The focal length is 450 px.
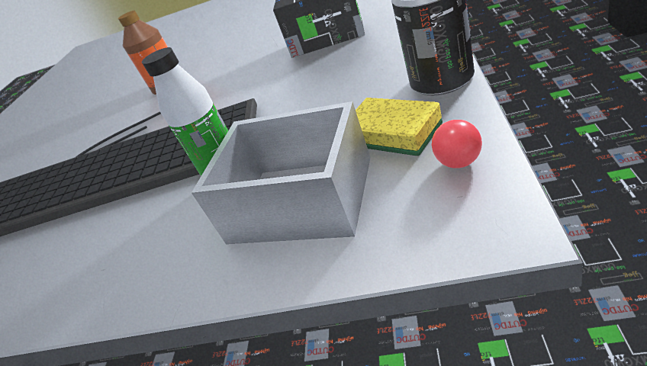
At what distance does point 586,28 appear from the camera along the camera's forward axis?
229.3 centimetres

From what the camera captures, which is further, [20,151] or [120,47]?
[120,47]

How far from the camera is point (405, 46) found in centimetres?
48.4

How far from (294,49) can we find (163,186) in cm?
31.1

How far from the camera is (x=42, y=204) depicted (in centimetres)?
57.0

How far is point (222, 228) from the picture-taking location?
40.9cm

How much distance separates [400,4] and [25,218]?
0.52 metres

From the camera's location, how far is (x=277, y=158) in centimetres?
47.3

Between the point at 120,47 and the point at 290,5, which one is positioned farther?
the point at 120,47

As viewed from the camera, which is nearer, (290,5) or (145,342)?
(145,342)

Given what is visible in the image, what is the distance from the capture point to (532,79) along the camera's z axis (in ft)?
6.91

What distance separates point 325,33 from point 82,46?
0.92m

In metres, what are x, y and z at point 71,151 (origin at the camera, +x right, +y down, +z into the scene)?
(-0.404, -0.051, 0.717)

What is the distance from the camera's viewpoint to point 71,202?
0.56 m

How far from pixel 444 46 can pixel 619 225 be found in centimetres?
124.9

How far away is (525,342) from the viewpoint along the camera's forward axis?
120.9cm

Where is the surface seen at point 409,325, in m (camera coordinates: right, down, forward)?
(0.260, 0.433, 1.354)
